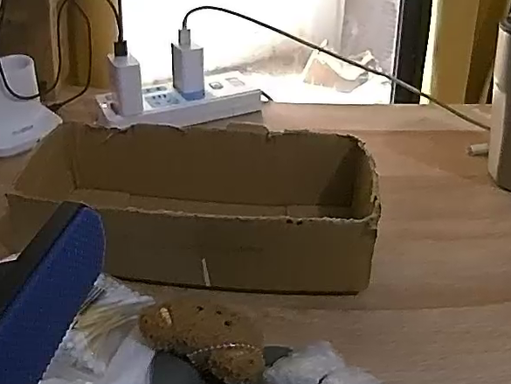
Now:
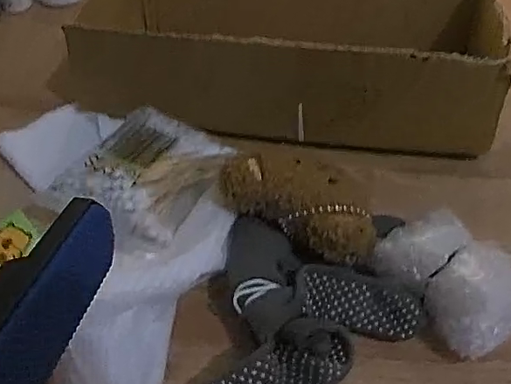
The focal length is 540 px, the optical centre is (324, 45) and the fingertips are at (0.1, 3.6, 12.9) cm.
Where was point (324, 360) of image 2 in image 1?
out of view
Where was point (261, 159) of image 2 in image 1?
[171, 308]
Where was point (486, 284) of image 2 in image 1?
out of view
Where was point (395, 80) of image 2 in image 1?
[276, 240]
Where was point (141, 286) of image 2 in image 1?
out of view
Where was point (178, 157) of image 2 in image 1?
[106, 306]
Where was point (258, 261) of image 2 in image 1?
out of view
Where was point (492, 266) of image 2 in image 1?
out of view
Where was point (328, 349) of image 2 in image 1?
out of view
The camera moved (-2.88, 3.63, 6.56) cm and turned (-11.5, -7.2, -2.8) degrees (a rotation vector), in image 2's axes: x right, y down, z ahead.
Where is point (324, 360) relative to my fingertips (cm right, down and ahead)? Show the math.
Same point in image 1: out of view, so can't triangulate
Depth ≈ 17.6 cm
Right of the camera ≈ 0.0 cm
Down from the camera ≈ 11.7 cm
Offset = (right, down, depth) - fingertips = (0.0, 11.7, 17.6) - (0.1, 3.6, 12.9) = (-0.1, 8.1, 4.7) cm
Between the fingers? no
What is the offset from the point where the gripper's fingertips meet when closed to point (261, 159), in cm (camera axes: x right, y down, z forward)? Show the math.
Same point in image 1: (171, 308)
Lens distortion: too large to triangulate
Depth ≈ 24.0 cm
Right of the camera = (x - centre x) * depth / focal length = (261 - 324) * 24.0 / 540 = -2.8 cm
Down from the camera = (y - centre y) * depth / focal length = (159 - 45) * 24.0 / 540 = 5.1 cm
Offset = (right, down, depth) - fingertips = (-2.8, 5.1, 24.0) - (0.1, 3.6, 12.9) = (-2.9, 1.5, 11.1) cm
Between the fingers? no
